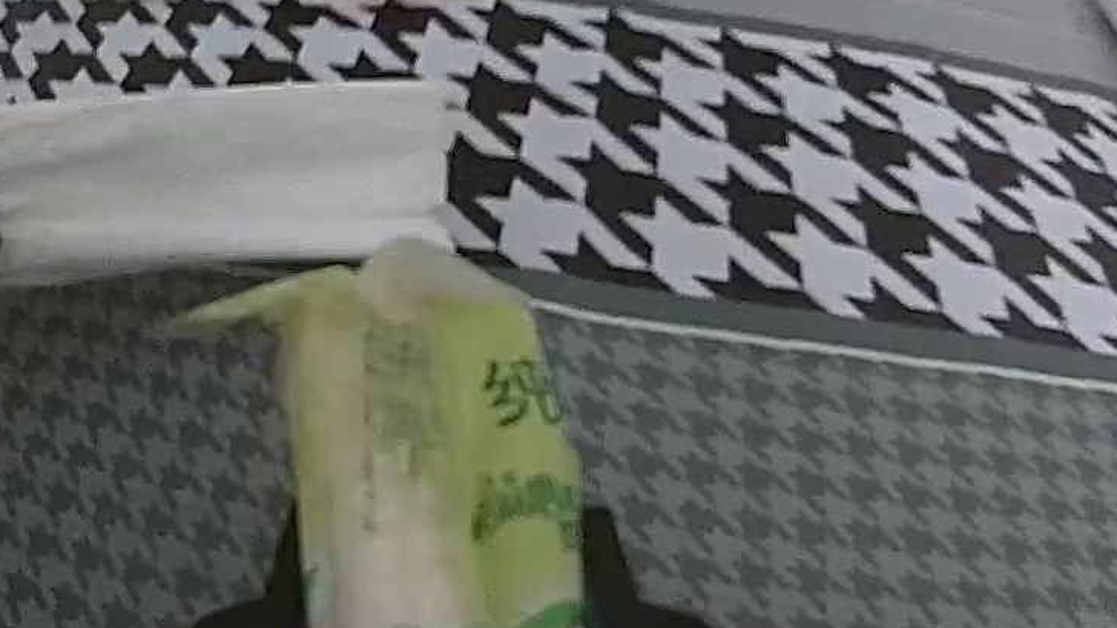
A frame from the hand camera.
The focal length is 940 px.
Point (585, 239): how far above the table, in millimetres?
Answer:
0 millimetres.
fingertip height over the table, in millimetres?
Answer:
37 millimetres.
